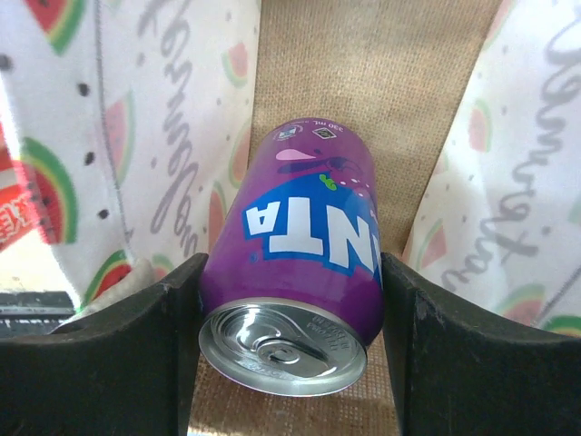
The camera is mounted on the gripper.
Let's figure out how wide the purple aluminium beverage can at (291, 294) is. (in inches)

Around 2.3 inches, I'd say.

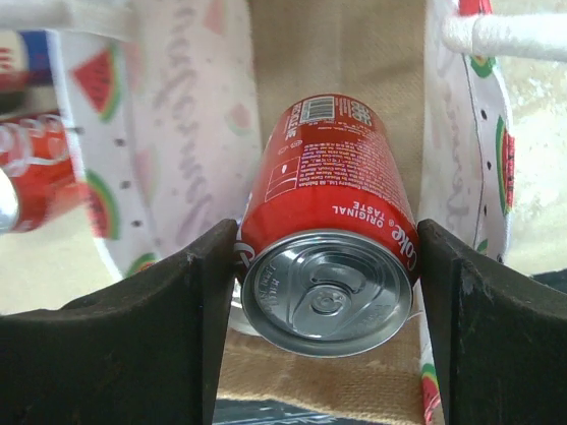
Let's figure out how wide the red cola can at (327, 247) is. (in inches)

Around 2.2 inches, I'd say.

